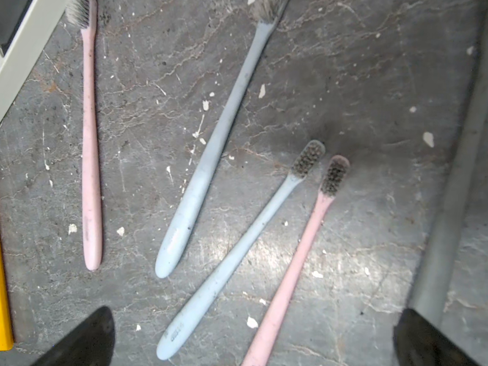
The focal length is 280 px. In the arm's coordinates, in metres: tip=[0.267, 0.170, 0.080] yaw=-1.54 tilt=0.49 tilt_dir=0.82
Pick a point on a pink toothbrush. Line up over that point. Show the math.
Pink toothbrush: pixel (290, 277)
Going straight down, the gripper lands at: (305, 242)
Error right in the picture ~ -0.009 m
Error up in the picture ~ -0.022 m
Picture right, in the arm's axes = (cos(yaw), sin(yaw)) = (cos(-1.54), sin(-1.54)) = (0.031, -1.000)
Picture up, in the arm's axes = (-sin(yaw), cos(yaw)) = (1.000, 0.031)
Move = error right * picture right + error up * picture up = -0.009 * (0.031, -1.000) + (-0.022) * (1.000, 0.031) = (-0.022, 0.008) m
New position = tip + move = (0.267, 0.170) + (-0.022, 0.008) = (0.245, 0.178) m
Distance to move = sqrt((-0.022)**2 + 0.008**2) = 0.023 m
Lined up before moving (within 0.02 m)? 0.023 >= 0.02, so no
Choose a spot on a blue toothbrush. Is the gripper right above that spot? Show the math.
Blue toothbrush: pixel (231, 264)
Going straight down, the gripper lands at: (305, 242)
Error right in the picture ~ -0.046 m
Error up in the picture ~ -0.020 m
Picture right, in the arm's axes = (cos(yaw), sin(yaw)) = (cos(-1.54), sin(-1.54)) = (0.031, -1.000)
Picture up, in the arm's axes = (-sin(yaw), cos(yaw)) = (1.000, 0.031)
Move = error right * picture right + error up * picture up = -0.046 * (0.031, -1.000) + (-0.020) * (1.000, 0.031) = (-0.021, 0.045) m
New position = tip + move = (0.267, 0.170) + (-0.021, 0.045) = (0.246, 0.215) m
Distance to move = sqrt((-0.021)**2 + 0.045**2) = 0.050 m
Lined up (within 0.02 m)? 0.050 >= 0.02, so no
